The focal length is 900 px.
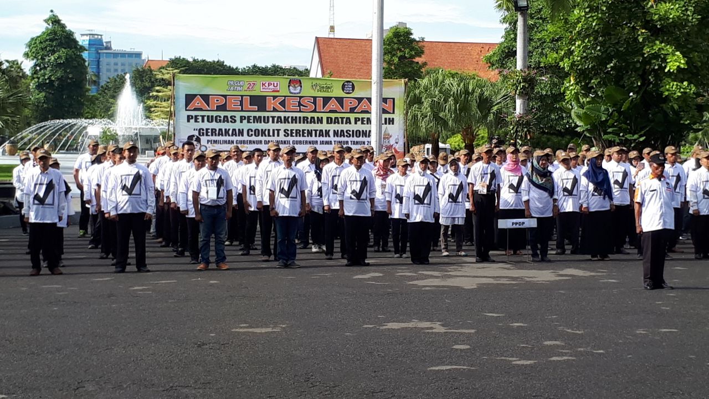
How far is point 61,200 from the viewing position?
13945mm

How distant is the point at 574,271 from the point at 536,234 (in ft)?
6.84

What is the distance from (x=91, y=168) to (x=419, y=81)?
29086mm

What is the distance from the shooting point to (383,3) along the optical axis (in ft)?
74.2

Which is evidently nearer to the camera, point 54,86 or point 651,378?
point 651,378

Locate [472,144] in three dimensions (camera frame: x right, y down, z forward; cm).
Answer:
(503, -234, 3825)

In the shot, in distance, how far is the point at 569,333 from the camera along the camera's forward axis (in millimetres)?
9086

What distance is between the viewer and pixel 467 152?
17.8 metres

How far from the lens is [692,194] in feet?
55.1

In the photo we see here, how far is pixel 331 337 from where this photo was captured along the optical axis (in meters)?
8.87

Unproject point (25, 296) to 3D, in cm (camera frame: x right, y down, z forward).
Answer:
(-420, 124, 1149)

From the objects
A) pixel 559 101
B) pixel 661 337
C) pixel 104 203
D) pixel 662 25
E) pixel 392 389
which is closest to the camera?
pixel 392 389

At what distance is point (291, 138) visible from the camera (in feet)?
76.9

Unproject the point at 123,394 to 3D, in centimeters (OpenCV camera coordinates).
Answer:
(-174, 148, 680)

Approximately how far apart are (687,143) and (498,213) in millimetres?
34930

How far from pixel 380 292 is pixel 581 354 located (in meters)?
4.16

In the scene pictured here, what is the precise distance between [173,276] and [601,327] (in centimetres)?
680

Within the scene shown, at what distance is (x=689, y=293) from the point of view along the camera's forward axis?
39.0ft

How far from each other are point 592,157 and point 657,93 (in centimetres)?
803

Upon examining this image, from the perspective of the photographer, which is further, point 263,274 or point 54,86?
point 54,86

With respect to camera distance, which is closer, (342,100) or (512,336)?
(512,336)

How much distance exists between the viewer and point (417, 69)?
2381 inches

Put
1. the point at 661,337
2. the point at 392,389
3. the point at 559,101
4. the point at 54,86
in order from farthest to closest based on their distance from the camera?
the point at 54,86, the point at 559,101, the point at 661,337, the point at 392,389
